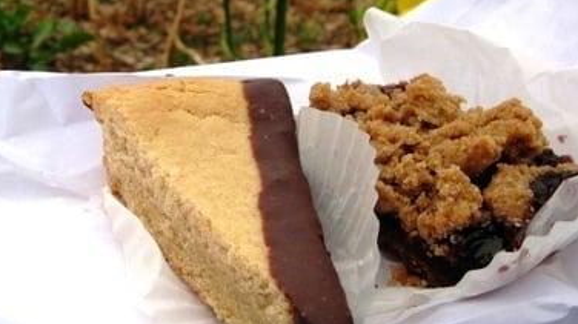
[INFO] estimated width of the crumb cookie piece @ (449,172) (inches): 3
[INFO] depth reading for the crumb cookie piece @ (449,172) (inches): 17
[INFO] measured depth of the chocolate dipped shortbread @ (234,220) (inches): 17
